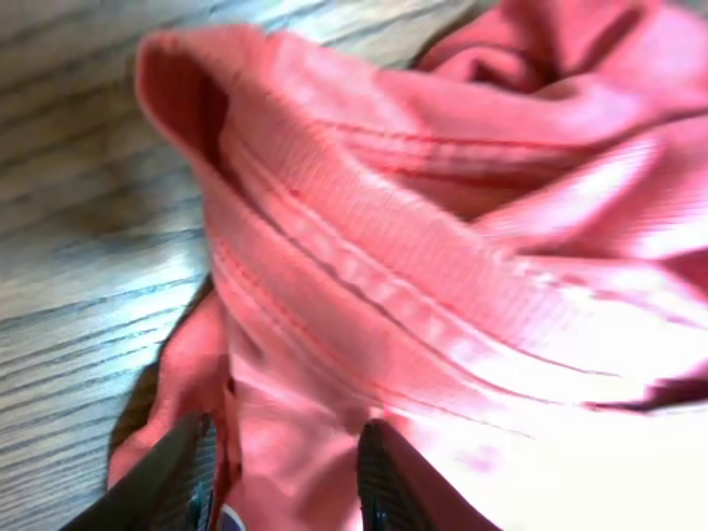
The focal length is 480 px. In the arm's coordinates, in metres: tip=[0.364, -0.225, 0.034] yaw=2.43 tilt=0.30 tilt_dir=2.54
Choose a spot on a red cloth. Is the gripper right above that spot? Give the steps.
Red cloth: pixel (484, 219)
Where the gripper would land: (259, 370)
Gap right in the picture ~ 0.051 m
Gap up in the picture ~ 0.036 m
Picture right, in the arm's axes = (cos(yaw), sin(yaw)) = (cos(2.43), sin(2.43)) = (-0.757, 0.653)
Picture up, in the arm's axes = (-sin(yaw), cos(yaw)) = (-0.653, -0.757)
Move = gap right * picture right + gap up * picture up = 0.051 * (-0.757, 0.653) + 0.036 * (-0.653, -0.757) = (-0.062, 0.006) m
Goal = tip + move = (0.364, -0.225) + (-0.062, 0.006) = (0.302, -0.219) m
Distance to move = sqrt((-0.062)**2 + 0.006**2) = 0.062 m
Lined up (within 0.02 m)? 0.062 >= 0.02, so no
